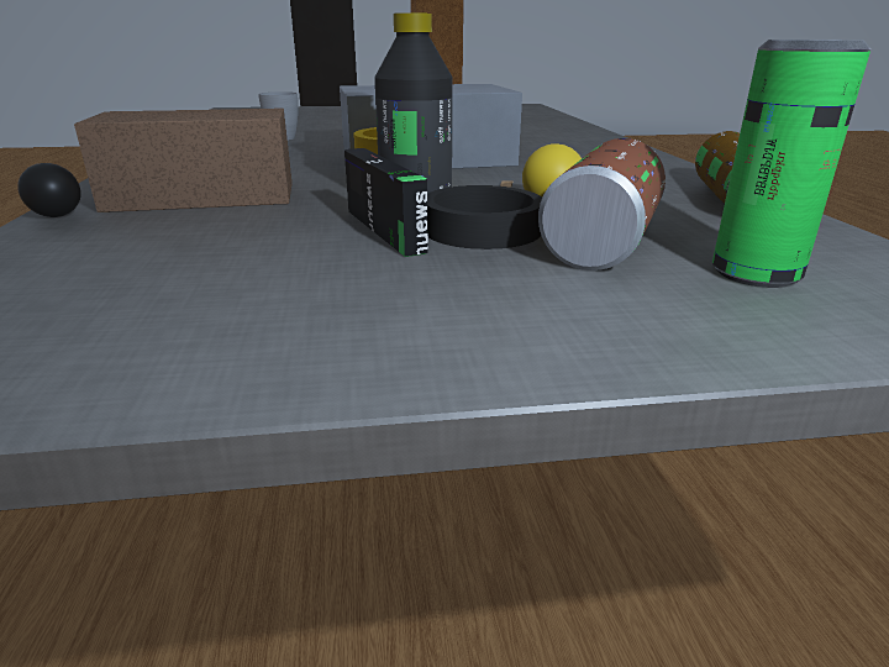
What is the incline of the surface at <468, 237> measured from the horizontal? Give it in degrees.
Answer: 90
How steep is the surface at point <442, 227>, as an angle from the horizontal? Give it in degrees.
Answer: 90
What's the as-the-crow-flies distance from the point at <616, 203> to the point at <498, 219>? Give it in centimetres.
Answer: 9
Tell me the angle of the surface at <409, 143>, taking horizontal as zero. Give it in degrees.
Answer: 90
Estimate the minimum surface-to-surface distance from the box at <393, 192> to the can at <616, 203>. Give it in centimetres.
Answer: 7
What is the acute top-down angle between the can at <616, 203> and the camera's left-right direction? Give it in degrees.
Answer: 66
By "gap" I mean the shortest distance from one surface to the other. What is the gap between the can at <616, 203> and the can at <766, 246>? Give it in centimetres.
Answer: 4
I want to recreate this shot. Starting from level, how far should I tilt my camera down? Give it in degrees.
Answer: 27
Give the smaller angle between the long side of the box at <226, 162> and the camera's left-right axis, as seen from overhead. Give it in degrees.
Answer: 11
